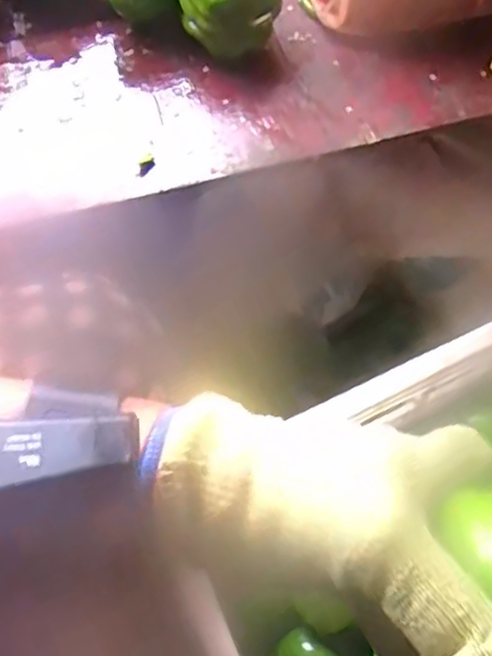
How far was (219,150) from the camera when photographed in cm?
49.7

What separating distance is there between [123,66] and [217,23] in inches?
3.57

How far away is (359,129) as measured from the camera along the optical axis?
0.503 meters

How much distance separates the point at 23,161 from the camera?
0.505m

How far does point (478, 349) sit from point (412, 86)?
0.206m

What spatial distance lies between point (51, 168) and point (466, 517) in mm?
375

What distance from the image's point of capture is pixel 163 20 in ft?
1.812

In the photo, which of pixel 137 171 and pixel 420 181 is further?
pixel 420 181

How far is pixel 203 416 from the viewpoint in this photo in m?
0.261

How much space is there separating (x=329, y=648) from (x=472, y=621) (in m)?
0.293

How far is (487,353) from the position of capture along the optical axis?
0.529 metres

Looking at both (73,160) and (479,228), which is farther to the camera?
(479,228)

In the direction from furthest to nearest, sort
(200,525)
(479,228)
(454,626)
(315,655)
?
(479,228) → (315,655) → (200,525) → (454,626)

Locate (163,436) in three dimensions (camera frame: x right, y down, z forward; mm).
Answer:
(-31, 41, 254)

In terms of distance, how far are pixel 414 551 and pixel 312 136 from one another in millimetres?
342

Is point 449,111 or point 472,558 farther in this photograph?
point 449,111

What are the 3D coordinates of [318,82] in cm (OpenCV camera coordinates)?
(5.7, -19.4, 53.8)

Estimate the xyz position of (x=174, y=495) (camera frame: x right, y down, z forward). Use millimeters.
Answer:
(-26, 61, 248)

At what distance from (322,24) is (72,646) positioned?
49.7cm

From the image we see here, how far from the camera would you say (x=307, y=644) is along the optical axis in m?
0.491

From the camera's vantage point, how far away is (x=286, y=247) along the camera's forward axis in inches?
25.09

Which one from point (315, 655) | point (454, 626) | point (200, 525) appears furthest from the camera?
point (315, 655)

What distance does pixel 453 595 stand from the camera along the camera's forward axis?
231 mm
